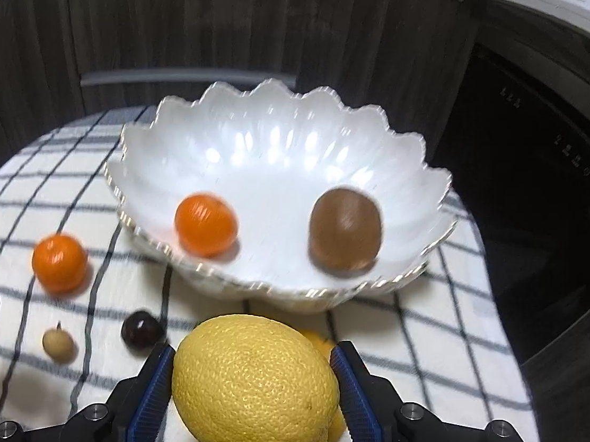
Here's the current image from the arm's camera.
If both were identical tools, which would look larger to this wrist camera, the appliance at (520, 135) or the tangerine at (205, 221)? Answer: the tangerine
Which half of the picture (right or left) would you mask so that the tangerine at (205, 221) stays visible? Answer: right
If the arm reached for the image centre instead of the tangerine at (205, 221), which way would it be off from the tangerine at (205, 221), left or right? Answer: right
Suppose the appliance at (520, 135) is dragged straight away from the lemon at (252, 391). Which way does it move in the camera's view, left or right? Answer: right
